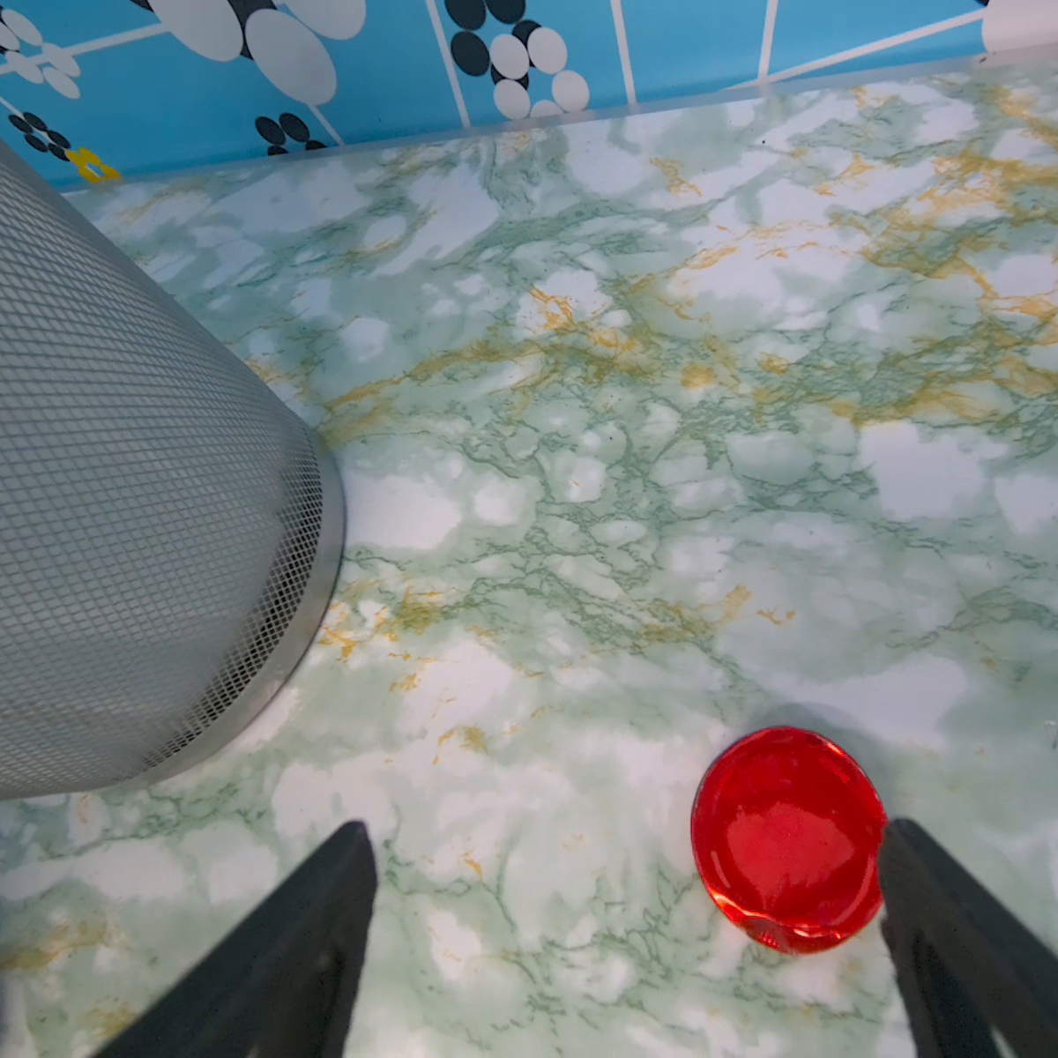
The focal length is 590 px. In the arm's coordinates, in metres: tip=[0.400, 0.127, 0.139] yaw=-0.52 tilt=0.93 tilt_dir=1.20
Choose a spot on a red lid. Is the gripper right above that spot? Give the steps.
Red lid: at (787, 839)
Going straight down, the gripper lands at: (683, 838)
Offset right in the image ≈ 0.034 m
Offset up in the image ≈ 0.000 m
Image right, in the arm's axes = (cos(yaw), sin(yaw)) = (cos(-0.52), sin(-0.52)) = (0.868, -0.497)
Image up, in the arm's axes = (-sin(yaw), cos(yaw)) = (0.497, 0.868)
Move = offset right · image right + offset up · image up = 0.034 · (0.868, -0.497) + 0.000 · (0.497, 0.868) = (0.030, -0.017) m
New position = tip + move = (0.400, 0.127) + (0.030, -0.017) = (0.430, 0.110) m
Distance to move = √(0.030² + (-0.017)²) = 0.034 m
Lined up (within 0.02 m)? 0.034 ≥ 0.02, so no
